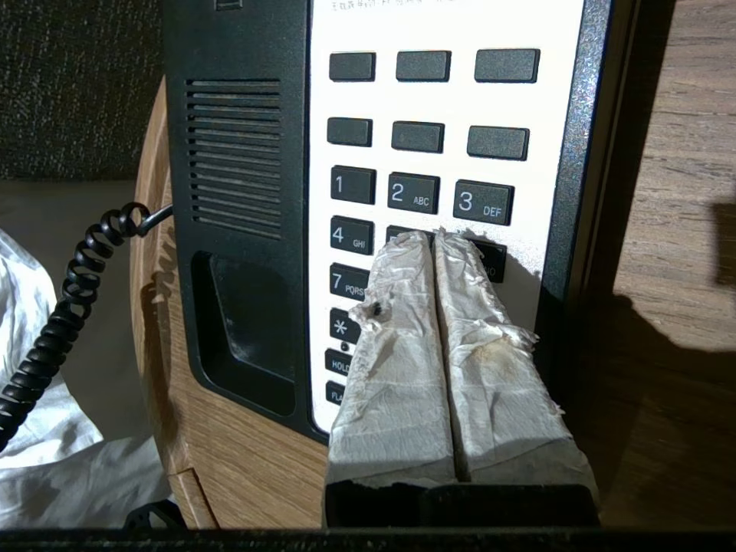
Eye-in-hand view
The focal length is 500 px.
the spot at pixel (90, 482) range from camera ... 23.3 inches
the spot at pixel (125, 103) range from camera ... 20.3 inches
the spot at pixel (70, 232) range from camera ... 21.1 inches
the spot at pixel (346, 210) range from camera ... 5.7 inches
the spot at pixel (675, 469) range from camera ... 5.5 inches
